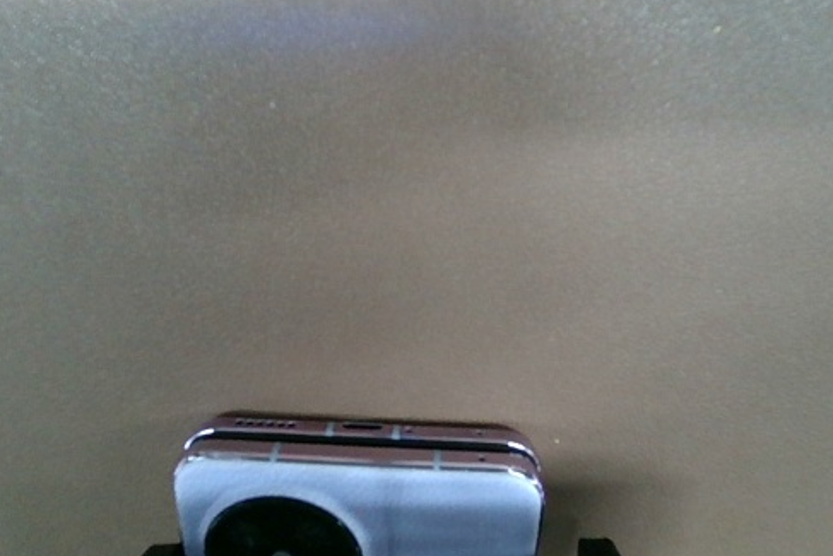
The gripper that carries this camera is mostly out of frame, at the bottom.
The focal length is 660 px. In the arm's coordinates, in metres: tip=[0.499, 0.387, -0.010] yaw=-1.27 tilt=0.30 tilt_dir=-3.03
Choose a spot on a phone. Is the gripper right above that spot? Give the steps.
Phone: at (361, 551)
Going straight down, the gripper lands at: (384, 551)
Gap right in the picture ≈ 0.000 m
Gap up in the picture ≈ 0.026 m
Picture right, in the arm's axes = (cos(yaw), sin(yaw)) = (cos(-1.27), sin(-1.27)) = (0.296, -0.955)
Picture up, in the arm's axes = (-sin(yaw), cos(yaw)) = (0.955, 0.296)
Move = gap right × picture right + gap up × picture up = 0.000 × (0.296, -0.955) + 0.026 × (0.955, 0.296) = (0.025, 0.008) m
Goal = tip + move = (0.499, 0.387) + (0.025, 0.008) = (0.524, 0.395) m
Length of the move = √(0.025² + 0.008²) = 0.026 m
Lined up (within 0.02 m)? 0.026 ≥ 0.02, so no
